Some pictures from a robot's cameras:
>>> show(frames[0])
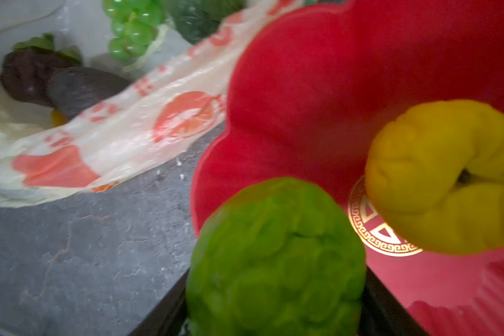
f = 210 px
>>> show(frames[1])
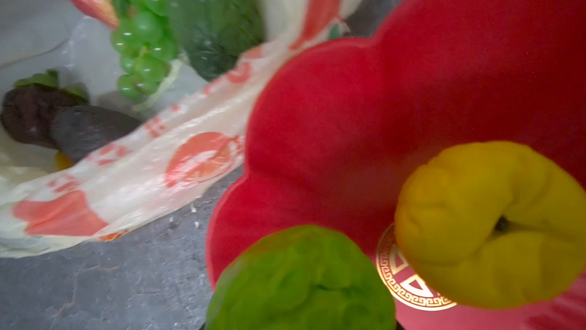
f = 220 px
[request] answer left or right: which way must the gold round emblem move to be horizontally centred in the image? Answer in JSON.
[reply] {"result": "left"}
